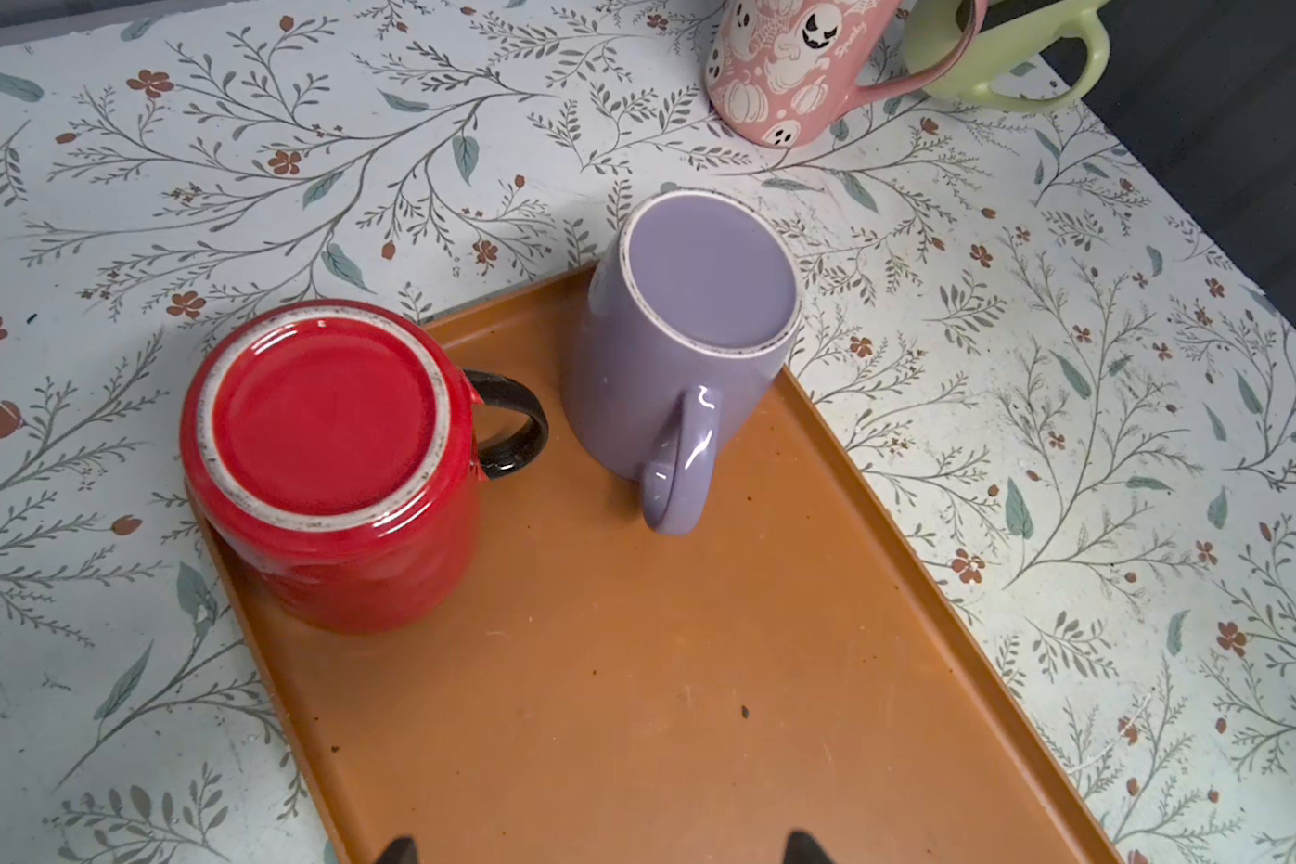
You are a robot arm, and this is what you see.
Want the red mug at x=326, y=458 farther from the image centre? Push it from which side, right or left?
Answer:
right
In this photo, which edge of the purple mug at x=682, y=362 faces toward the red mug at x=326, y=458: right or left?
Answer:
left
